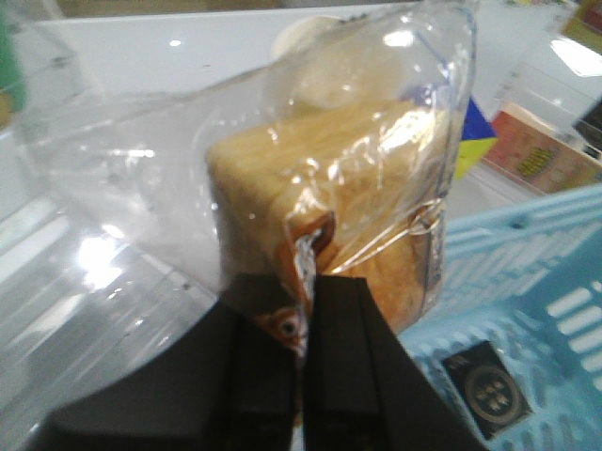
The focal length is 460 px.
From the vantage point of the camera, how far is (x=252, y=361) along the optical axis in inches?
3.34

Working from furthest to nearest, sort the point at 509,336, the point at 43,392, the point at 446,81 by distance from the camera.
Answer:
the point at 509,336, the point at 43,392, the point at 446,81

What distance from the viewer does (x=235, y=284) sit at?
105 millimetres

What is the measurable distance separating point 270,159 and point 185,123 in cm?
20.5

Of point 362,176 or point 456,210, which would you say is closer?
point 362,176

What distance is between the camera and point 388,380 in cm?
7.8

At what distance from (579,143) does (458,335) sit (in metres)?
0.264

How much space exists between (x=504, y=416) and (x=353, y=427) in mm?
391

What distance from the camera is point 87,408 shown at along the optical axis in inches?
2.59

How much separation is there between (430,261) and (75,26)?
636 millimetres

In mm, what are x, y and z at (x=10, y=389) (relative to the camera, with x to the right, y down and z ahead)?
(-236, 150, 377)

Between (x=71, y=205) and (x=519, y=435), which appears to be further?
(x=71, y=205)

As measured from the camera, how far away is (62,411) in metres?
0.065

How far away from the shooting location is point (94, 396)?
0.069 metres

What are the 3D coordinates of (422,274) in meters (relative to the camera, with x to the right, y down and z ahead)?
(0.038, 0.022, 0.147)

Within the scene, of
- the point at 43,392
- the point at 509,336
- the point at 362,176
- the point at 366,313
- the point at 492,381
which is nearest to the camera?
the point at 366,313

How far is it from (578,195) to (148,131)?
1.017 ft

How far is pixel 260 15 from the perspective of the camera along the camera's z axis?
70.3cm

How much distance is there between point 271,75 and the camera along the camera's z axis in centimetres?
15.6

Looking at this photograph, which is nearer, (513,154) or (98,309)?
(98,309)

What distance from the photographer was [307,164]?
113mm

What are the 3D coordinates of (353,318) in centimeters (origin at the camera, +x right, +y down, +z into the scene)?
(1.1, 2.4, 9.6)
